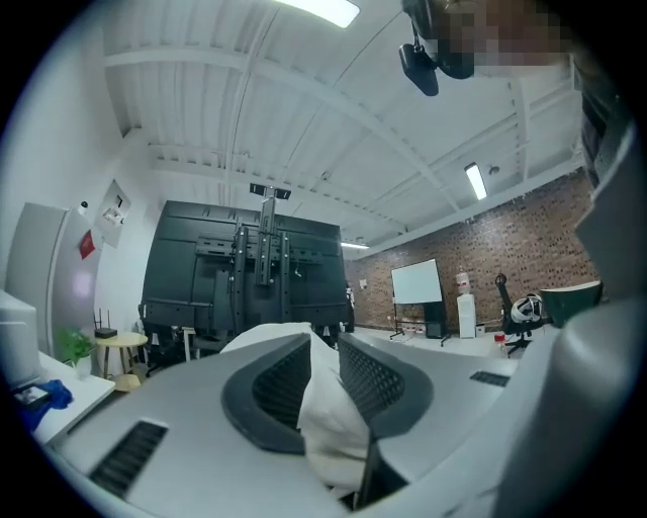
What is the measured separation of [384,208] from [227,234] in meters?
3.925

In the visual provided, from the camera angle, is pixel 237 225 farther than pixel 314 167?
No

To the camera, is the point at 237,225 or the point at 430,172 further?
the point at 430,172

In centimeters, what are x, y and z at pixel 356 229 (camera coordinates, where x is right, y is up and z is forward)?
(107.9, 94.2, 507.0)

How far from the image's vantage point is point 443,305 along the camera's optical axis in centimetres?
336.3

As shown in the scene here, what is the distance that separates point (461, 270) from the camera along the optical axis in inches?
130.47

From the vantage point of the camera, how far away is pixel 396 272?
4.341 m

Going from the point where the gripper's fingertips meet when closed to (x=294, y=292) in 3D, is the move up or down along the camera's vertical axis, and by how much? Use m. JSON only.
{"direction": "down", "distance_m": 0.189}

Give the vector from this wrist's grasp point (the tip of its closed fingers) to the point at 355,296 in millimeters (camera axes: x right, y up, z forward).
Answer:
(1384, -1768, 6592)

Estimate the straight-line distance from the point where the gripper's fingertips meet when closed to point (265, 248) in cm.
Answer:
86.8

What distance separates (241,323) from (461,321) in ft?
14.842

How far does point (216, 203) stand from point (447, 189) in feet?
17.919

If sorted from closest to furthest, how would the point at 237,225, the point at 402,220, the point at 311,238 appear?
the point at 237,225
the point at 311,238
the point at 402,220

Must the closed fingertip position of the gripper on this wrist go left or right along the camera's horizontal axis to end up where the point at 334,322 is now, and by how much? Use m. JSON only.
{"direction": "right", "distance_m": 0.060}

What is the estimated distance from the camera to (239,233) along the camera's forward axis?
80.4 centimetres

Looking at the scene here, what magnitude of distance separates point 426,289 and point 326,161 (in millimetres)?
3787

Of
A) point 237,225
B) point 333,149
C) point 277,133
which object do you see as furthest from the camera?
point 333,149

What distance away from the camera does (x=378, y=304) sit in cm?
556.7

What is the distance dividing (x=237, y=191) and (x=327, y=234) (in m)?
2.689

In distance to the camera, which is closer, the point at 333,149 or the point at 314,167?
the point at 333,149

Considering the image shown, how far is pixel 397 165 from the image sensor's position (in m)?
2.374

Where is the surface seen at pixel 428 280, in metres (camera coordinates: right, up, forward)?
(2.679, -0.621, 3.486)

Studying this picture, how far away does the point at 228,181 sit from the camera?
7.292 ft

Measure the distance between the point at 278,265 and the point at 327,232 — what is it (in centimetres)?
56.9

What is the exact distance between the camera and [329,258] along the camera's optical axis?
1216 millimetres

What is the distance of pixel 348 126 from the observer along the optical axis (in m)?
1.705

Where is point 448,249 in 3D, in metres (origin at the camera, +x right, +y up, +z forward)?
(3.558, 0.213, 3.684)
